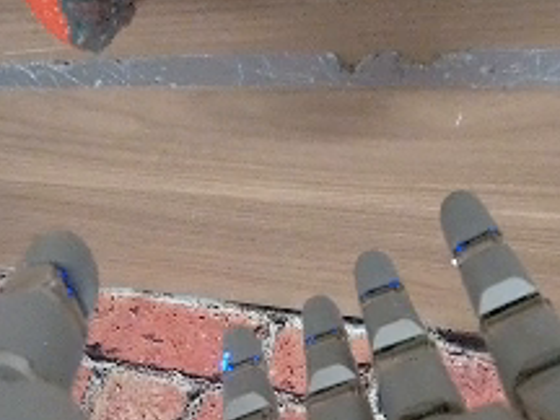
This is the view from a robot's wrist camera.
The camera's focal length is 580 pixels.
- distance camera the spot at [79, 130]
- Estimated at 13.4 in.
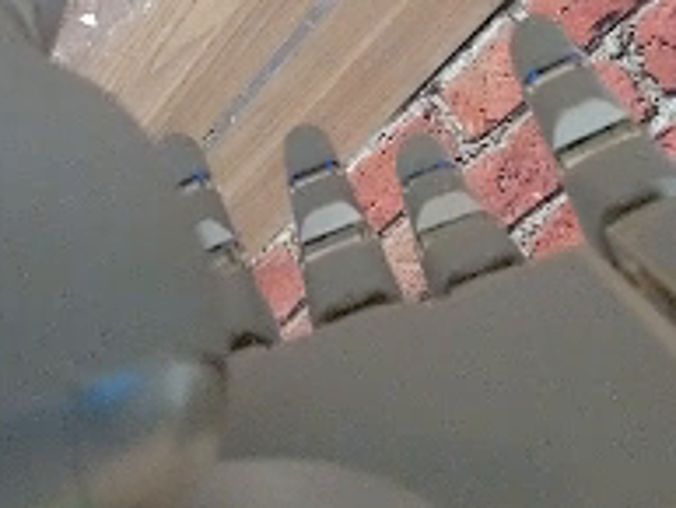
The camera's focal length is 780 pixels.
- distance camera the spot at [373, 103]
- Estimated at 25.2 in.
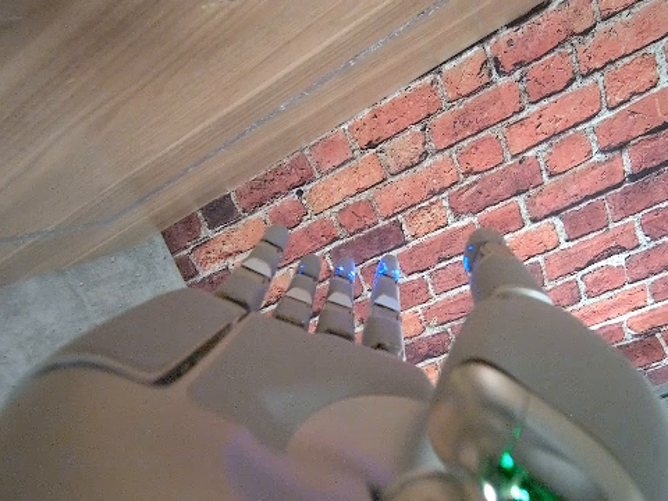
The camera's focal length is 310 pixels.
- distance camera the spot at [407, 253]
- Estimated at 26.6 in.
